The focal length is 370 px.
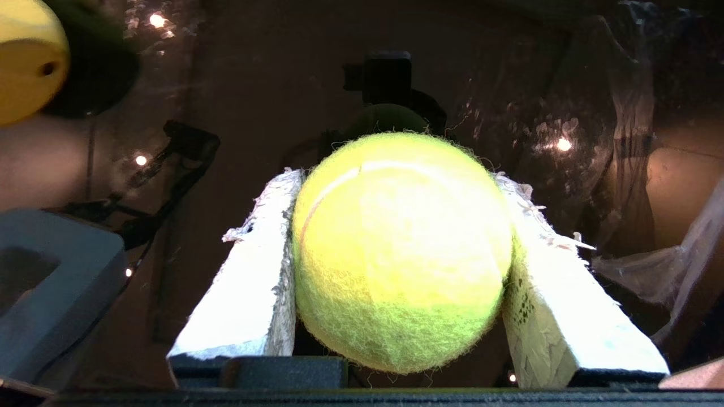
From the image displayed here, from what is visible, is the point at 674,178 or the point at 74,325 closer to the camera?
the point at 674,178

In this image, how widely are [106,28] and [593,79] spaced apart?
21.0 centimetres

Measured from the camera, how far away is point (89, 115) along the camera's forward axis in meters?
0.166

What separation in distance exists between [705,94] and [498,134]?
86mm

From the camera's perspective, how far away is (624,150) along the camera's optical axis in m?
0.160

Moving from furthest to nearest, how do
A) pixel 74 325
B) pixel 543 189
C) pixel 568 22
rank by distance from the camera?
pixel 74 325, pixel 543 189, pixel 568 22

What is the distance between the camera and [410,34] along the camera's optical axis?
0.150 meters

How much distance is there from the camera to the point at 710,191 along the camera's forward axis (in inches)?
6.36

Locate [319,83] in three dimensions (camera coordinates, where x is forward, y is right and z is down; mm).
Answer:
(158, -18, -53)

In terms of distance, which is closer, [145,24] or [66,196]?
[145,24]

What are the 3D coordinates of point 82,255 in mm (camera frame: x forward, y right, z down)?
(188, -146, 26)

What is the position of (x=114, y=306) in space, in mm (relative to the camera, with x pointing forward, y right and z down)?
(197, -135, 55)

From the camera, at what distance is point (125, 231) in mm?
183

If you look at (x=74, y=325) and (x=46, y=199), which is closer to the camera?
(x=46, y=199)

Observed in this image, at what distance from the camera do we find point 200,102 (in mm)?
163

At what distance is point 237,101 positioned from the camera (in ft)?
0.531

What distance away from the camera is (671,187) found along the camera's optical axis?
0.534ft

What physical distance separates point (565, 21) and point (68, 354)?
0.305 m

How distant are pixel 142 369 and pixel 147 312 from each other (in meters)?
0.040

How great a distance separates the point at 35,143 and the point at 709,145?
12.04 inches

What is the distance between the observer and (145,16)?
6.06 inches

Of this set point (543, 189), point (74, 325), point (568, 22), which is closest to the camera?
point (568, 22)

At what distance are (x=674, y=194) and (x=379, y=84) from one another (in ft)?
0.470
